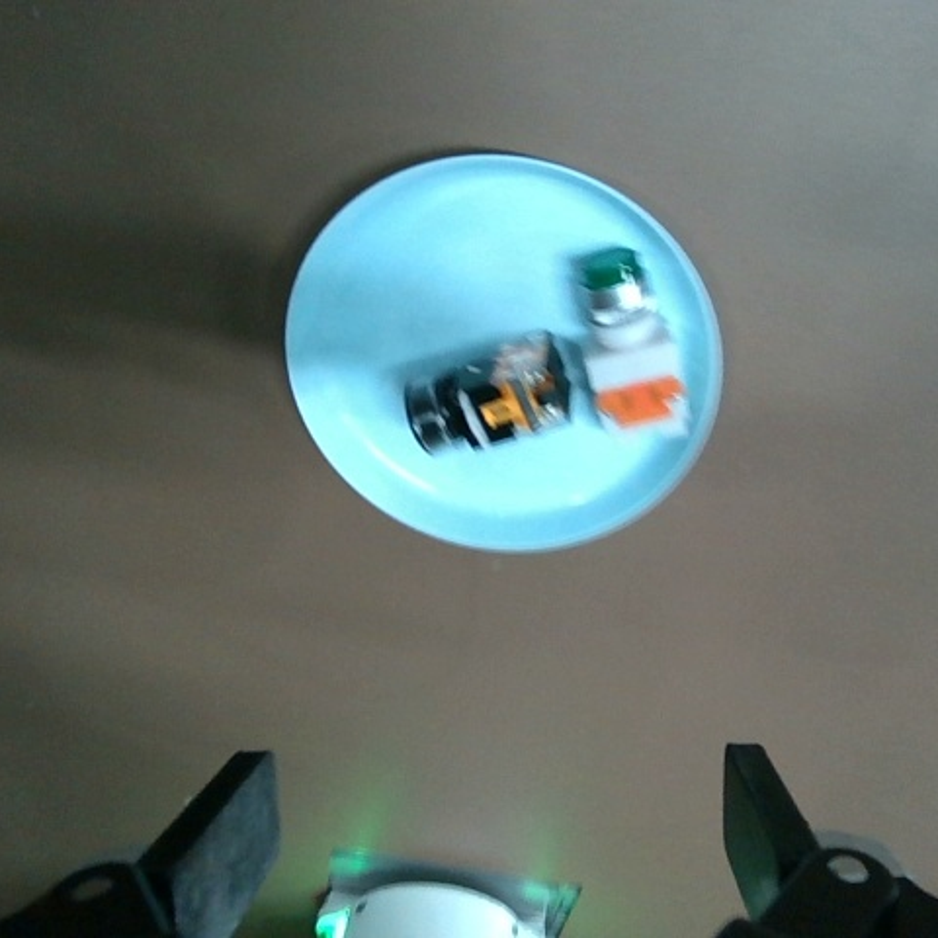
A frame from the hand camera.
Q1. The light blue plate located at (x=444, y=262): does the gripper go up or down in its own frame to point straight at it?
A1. Up.

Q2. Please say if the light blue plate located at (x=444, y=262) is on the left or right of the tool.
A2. Left.

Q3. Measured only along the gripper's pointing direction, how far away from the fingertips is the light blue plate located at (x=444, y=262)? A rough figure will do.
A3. 0.16 m.

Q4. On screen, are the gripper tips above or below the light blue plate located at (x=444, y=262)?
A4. Below.

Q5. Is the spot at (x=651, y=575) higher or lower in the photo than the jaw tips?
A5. Higher.

